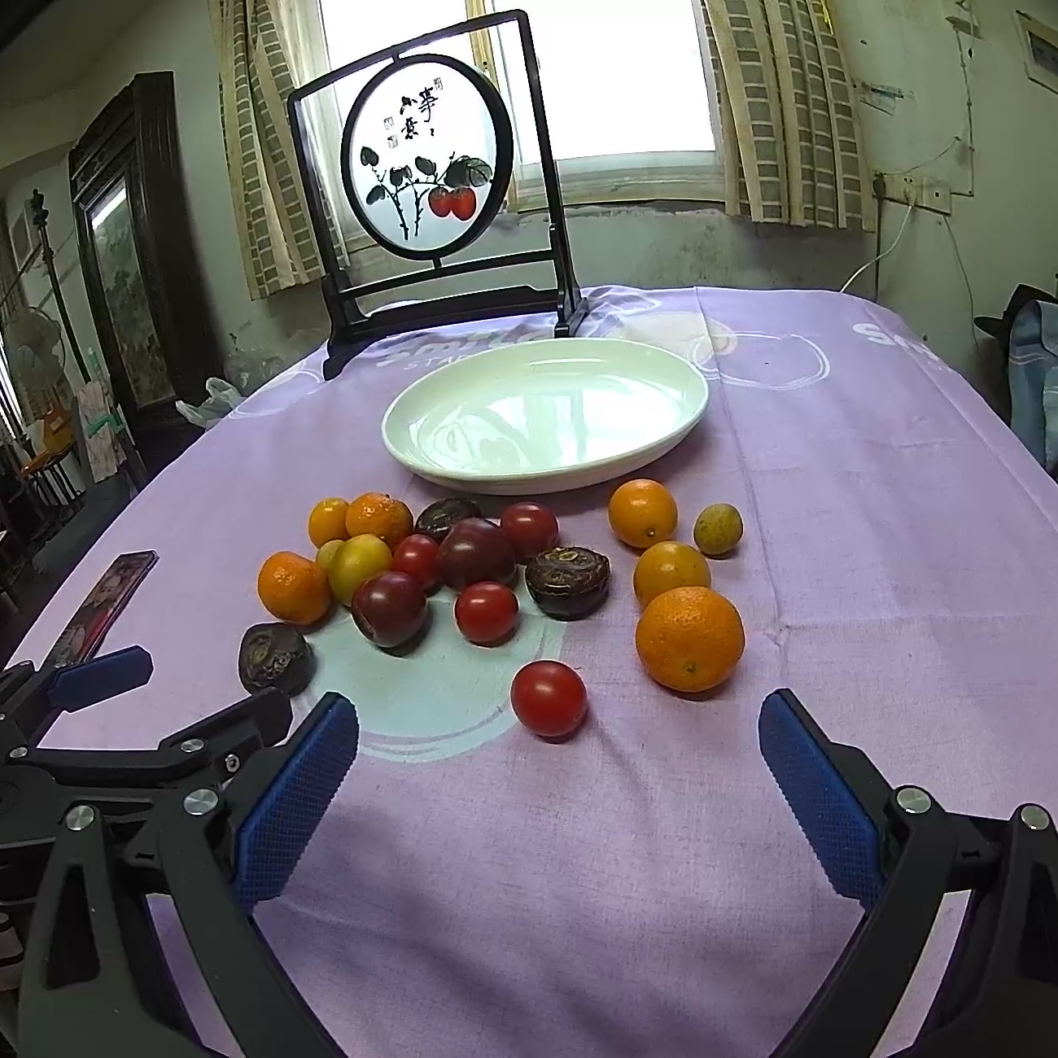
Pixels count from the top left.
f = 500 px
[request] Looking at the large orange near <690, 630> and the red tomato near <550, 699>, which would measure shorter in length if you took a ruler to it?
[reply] the red tomato
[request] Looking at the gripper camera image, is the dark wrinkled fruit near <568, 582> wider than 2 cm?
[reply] yes
